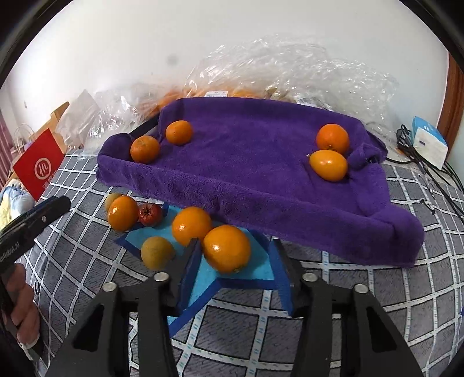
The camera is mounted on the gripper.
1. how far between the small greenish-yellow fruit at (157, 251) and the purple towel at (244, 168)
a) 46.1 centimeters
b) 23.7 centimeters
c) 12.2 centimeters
c
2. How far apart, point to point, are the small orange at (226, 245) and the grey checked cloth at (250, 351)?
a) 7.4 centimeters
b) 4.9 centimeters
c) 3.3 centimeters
a
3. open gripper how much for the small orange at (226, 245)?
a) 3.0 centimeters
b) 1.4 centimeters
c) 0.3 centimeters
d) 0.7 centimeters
a
